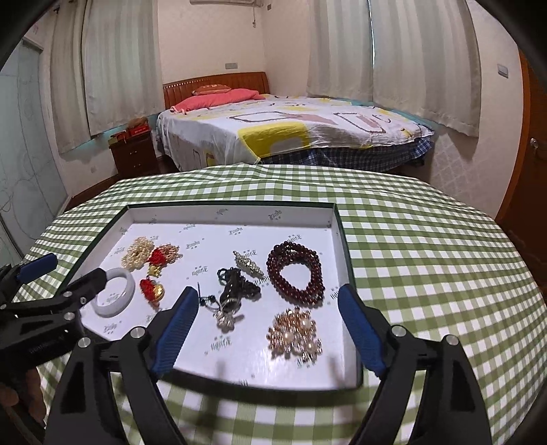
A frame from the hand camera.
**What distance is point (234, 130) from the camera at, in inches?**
19.8 in.

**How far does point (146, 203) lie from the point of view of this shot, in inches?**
11.4 in.

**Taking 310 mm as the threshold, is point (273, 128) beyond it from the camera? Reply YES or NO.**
YES.

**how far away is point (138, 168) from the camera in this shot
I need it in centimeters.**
176.5 cm.

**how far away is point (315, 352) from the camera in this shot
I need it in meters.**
0.144 m.

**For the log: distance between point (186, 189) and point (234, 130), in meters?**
0.238 m.

